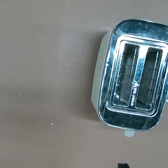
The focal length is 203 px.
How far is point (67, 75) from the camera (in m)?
0.628
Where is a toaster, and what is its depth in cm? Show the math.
Position in the image: (135, 80)
Edge pixels: (122, 128), (144, 20)
Size in pixels = √((144 − 122)² + (128 − 20)²) = 110 px
Actual size ≈ 24.3 cm
Depth = focal length × actual size ÷ size in pixels = 203 × 24.3 ÷ 110 = 44.8 cm
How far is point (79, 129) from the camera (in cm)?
65.4
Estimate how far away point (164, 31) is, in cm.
43.6
